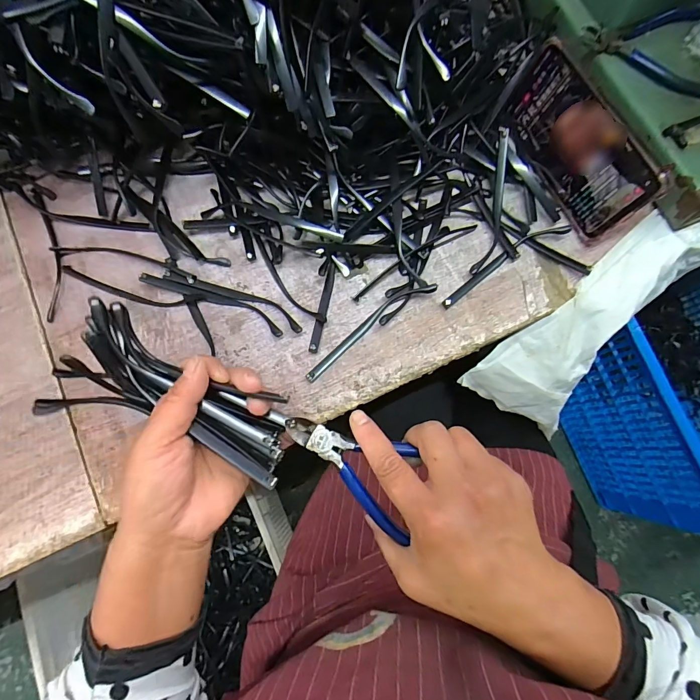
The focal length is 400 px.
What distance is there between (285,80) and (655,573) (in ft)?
4.277

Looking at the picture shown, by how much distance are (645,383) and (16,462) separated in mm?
908

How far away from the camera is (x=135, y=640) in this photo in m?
0.228

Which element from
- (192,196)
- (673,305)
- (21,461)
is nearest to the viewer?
(21,461)

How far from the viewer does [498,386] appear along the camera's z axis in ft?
1.355

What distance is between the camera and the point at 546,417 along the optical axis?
1.456 ft

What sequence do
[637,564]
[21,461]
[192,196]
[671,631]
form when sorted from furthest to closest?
[637,564]
[192,196]
[21,461]
[671,631]

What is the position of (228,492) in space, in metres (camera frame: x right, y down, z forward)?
(-0.077, 0.090, 0.254)

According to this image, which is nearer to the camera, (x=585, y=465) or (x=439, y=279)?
(x=439, y=279)

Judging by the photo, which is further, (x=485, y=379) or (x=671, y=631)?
(x=485, y=379)

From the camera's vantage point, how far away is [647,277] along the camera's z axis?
1.216 feet

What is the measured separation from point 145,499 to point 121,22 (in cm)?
29.2

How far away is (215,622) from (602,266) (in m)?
0.988

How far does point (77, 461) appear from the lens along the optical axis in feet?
1.112

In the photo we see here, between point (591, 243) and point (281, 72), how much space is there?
30.7cm

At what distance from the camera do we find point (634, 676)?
0.703ft

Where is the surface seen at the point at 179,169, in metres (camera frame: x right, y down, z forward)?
(-0.170, -0.179, 0.400)

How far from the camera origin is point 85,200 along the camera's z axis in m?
0.395

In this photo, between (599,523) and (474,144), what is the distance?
1029mm

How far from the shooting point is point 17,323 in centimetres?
36.5

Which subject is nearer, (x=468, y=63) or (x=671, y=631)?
(x=671, y=631)

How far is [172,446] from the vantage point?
0.232 metres

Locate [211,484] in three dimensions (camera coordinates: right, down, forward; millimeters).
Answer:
(-87, 84, 251)
